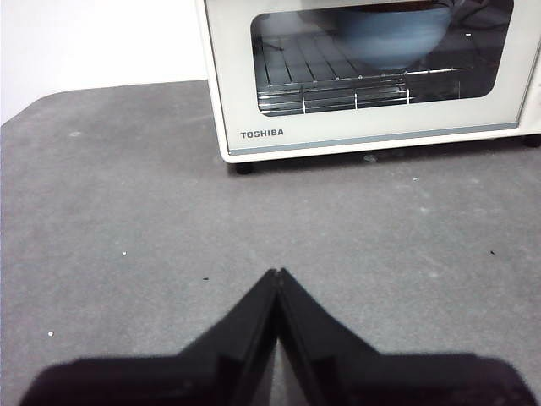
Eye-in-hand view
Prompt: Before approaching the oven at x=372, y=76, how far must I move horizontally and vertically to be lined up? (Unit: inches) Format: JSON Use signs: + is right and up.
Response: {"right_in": 3.4, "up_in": 2.2}

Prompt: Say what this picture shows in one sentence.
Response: A gripper's dark fingers point across a mostly empty grey surface towards a white toaster oven with a bowl seen through its window.

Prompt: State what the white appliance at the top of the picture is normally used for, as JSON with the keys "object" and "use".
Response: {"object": "toaster oven", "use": "toasting, baking or heating food"}

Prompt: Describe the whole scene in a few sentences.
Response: A white Toshiba toaster oven stands at the back of a worn, dark grey surface, with a bluish bowl visible through its window. The surface in front of it is bare apart from small specks and marks. The dark, blurry fingers of a gripper reach in from the bottom edge.

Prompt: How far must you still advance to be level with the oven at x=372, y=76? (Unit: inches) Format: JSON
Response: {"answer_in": 10.4}

